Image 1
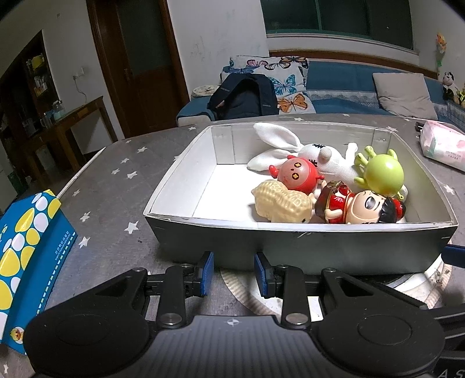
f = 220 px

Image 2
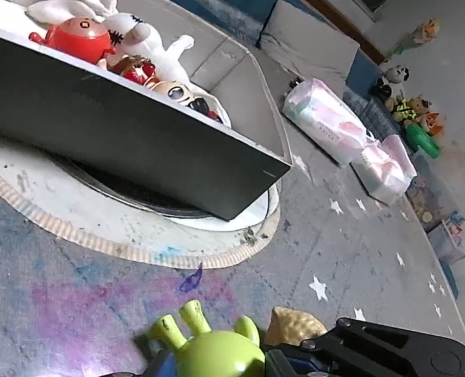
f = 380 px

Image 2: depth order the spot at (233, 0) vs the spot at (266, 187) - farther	The spot at (233, 0)
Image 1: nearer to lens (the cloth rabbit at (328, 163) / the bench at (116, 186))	The cloth rabbit
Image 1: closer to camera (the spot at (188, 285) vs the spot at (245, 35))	The spot at (188, 285)
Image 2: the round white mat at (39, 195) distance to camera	202mm
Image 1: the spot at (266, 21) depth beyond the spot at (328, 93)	242mm
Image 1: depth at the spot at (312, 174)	224mm
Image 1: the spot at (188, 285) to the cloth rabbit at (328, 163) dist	215mm
